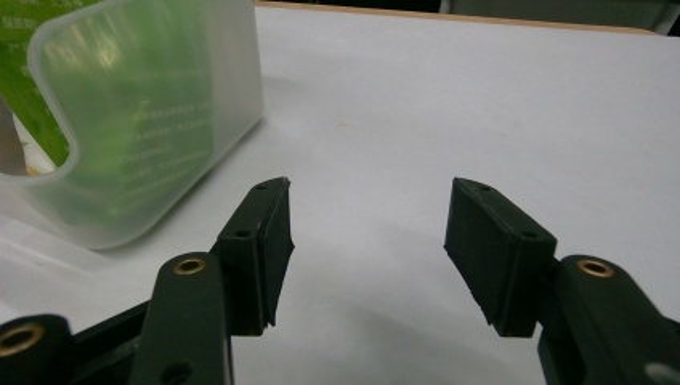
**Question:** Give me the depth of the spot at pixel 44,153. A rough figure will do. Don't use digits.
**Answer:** One hundred seventeen millimetres

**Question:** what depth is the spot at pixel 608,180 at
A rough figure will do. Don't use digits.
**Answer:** One hundred seventy-one millimetres

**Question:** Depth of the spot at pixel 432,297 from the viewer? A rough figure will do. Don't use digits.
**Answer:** One hundred thirty millimetres

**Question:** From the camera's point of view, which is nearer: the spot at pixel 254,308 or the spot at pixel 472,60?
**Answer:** The spot at pixel 254,308

